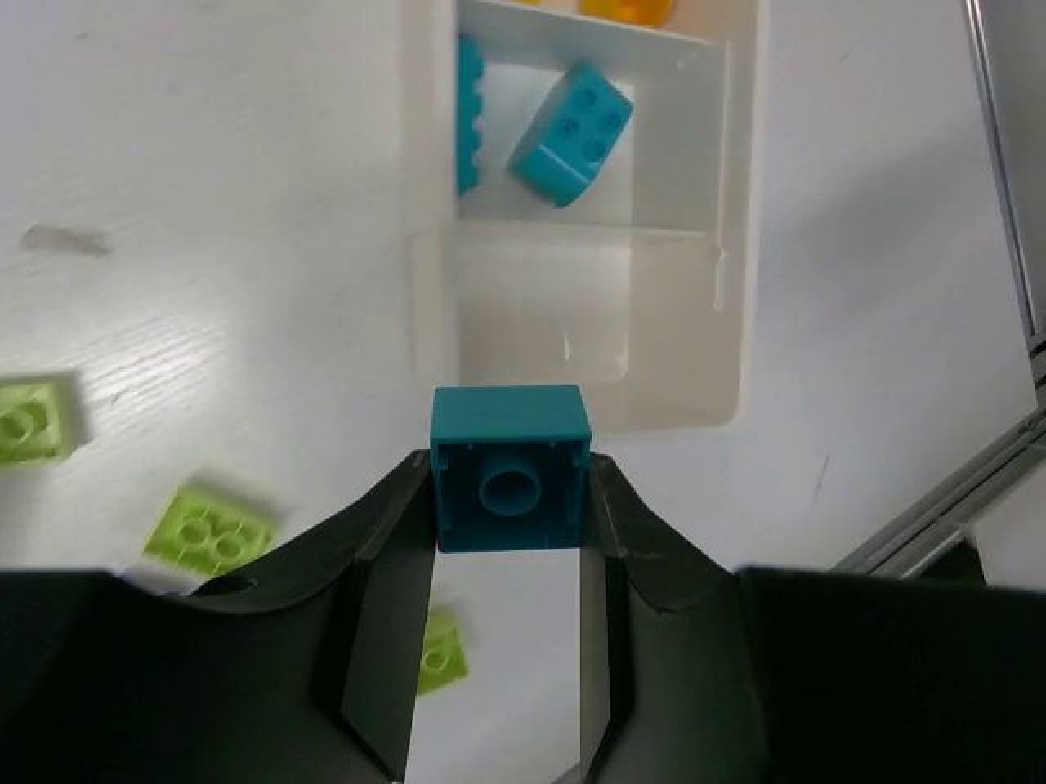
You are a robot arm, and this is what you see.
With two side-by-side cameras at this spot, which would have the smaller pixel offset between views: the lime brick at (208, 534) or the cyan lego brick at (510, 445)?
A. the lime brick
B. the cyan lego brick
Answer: A
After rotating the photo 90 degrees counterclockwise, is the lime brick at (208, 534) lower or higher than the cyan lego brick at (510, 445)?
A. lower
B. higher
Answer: A
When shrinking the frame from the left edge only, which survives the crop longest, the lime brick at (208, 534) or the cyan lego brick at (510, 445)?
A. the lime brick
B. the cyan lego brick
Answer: B
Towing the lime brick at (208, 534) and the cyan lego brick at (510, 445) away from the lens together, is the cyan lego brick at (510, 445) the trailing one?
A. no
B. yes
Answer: B
